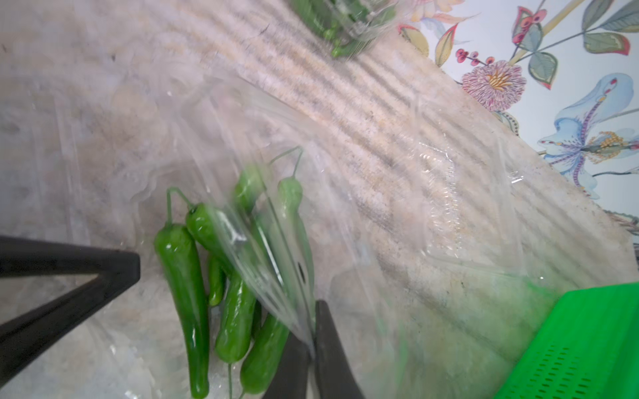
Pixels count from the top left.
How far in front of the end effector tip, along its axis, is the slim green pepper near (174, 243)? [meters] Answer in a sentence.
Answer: Moving straight along its axis, the tool tip reaches the level of the slim green pepper near (174, 243) after 0.042 m.
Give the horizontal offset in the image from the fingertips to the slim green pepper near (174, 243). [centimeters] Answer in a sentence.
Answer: The lateral shift required before the jaws line up with the slim green pepper near (174, 243) is 8.2 cm to the left.
